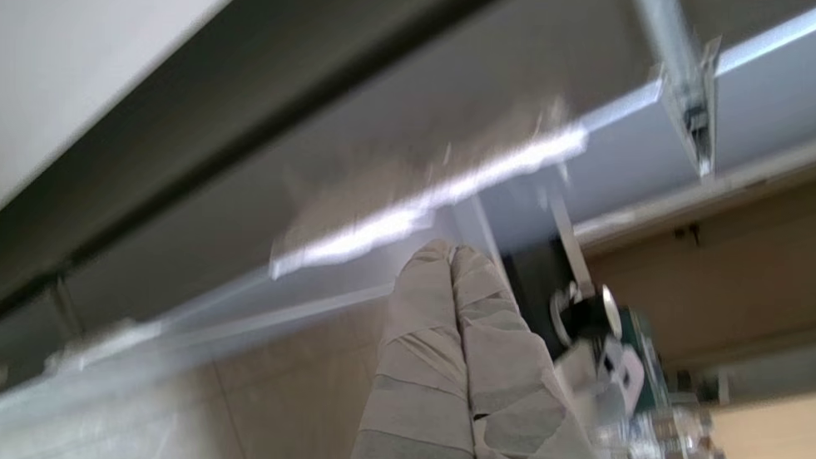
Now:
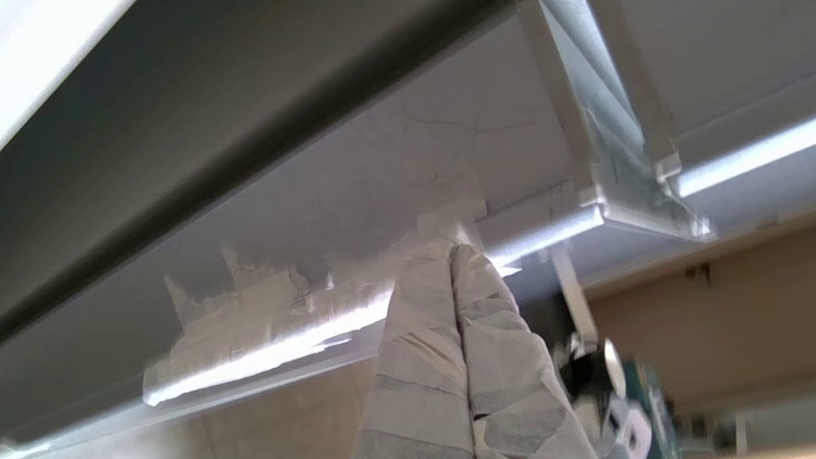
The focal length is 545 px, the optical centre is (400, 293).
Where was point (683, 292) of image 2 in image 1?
[672, 252]
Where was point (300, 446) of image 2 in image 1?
[307, 397]
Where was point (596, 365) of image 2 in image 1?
[595, 306]
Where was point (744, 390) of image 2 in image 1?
[728, 346]
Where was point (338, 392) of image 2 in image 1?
[341, 346]
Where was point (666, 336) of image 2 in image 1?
[655, 295]
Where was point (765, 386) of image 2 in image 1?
[748, 342]
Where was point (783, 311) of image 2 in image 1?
[767, 270]
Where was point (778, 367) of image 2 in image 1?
[761, 323]
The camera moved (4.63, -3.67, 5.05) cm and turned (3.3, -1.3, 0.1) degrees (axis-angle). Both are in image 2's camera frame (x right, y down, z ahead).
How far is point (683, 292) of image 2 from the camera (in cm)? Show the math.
Same point in image 1: (672, 252)
Lens distortion: small
Without the rotation = (672, 252) rotated by (-3.3, 1.3, -0.1) degrees = (687, 283)
Shift in y = 283 - 292 = -9 px, too small to triangulate
Estimated depth ≈ 221.9 cm
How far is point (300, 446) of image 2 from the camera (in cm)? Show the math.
Same point in image 1: (307, 397)
Lens distortion: small
Without the rotation = (307, 397) rotated by (-3.3, 1.3, -0.1) degrees = (319, 430)
Shift in x = 319 - 300 = 19 px
Pixels from centre = 319 - 400 = -81 px
Depth = (focal length * move right - pixels from centre * move ahead) / shift = (545 * 4.63 - (-81) * 5.05) / 19 = (2523.35 - (-409.05)) / 19 = 2932.4 / 19 = 154.3 cm
